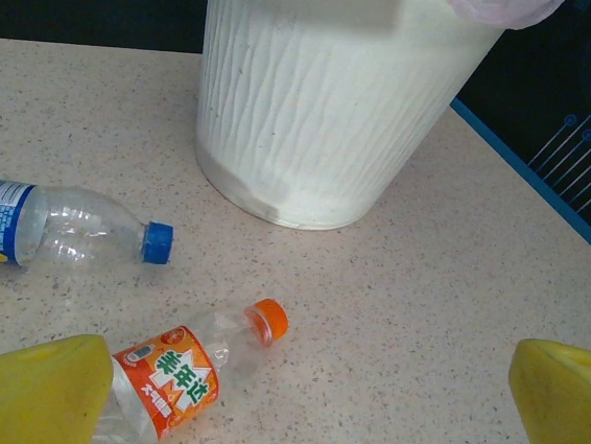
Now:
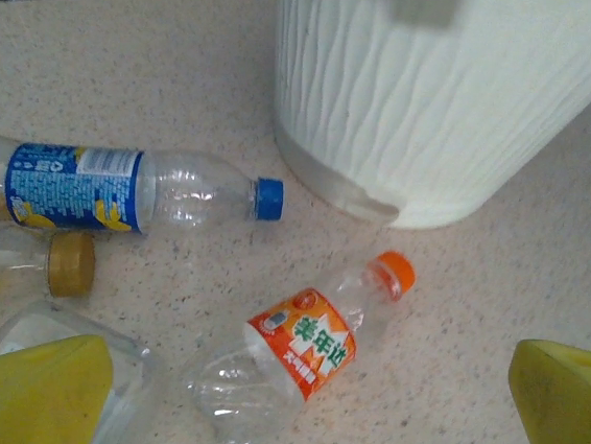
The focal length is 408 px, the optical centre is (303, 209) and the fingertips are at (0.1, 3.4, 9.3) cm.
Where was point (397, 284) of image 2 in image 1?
[269, 331]
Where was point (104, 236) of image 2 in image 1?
out of view
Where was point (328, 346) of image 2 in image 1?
[189, 380]
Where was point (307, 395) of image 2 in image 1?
[161, 430]
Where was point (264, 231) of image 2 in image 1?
[151, 274]
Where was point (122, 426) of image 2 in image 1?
out of view
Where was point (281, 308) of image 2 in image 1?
[148, 343]
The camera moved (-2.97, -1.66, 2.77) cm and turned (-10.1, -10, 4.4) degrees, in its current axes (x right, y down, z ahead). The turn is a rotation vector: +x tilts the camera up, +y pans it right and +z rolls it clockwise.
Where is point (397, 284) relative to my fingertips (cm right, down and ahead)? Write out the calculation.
In image 1: (269, 331)
Lens distortion: small
Without the rotation = (269, 331) rotated by (10.1, 10, -4.4) degrees = (347, 255)
Disparity in x = 347 - 397 = -50 px
Pixels from centre = 347 - 303 = 44 px
Depth = (focal length · move right - pixels from centre · move ahead) / disparity = (408 · (-2.97) - 44 · 2.77) / (-50) = (-1211.76 - 121.88) / (-50) = -1333.64 / (-50) = 26.7 cm
Right of the camera = (x - centre x) · depth / focal length = (397 - 303) · 26.7 / 408 = 6.2 cm
Down from the camera = (y - centre y) · depth / focal length = (284 - 209) · 26.7 / 408 = 4.9 cm
From the fingertips = (right, down, depth) - fingertips = (6.2, 4.9, 26.7) - (0.1, 3.4, 9.3) = (6.1, 1.5, 17.4) cm
Between the fingers? no
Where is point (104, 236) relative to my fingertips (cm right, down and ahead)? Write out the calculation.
In image 1: out of view, so can't triangulate
Estimated depth ≈ 29.2 cm
Right of the camera ≈ -14.4 cm
Down from the camera ≈ 2.0 cm
From the fingertips = (right, down, depth) - fingertips = (-14.4, 2.0, 29.2) - (0.1, 3.4, 9.3) = (-14.5, -1.4, 19.9) cm
Between the fingers? no
